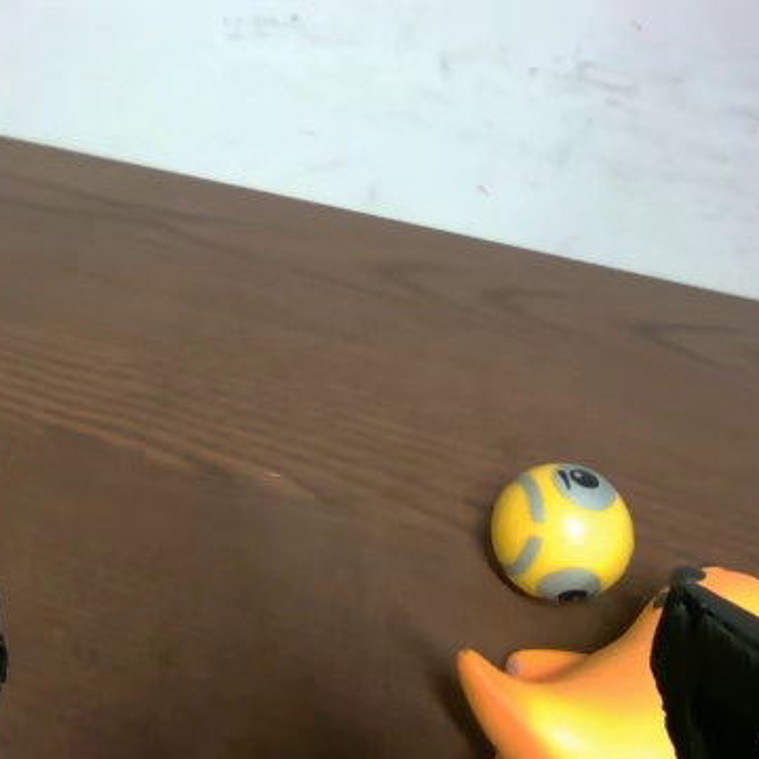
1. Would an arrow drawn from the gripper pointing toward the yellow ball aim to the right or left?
right
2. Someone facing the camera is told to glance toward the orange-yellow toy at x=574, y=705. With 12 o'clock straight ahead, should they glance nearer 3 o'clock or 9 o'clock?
9 o'clock
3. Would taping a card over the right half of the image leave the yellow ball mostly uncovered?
no
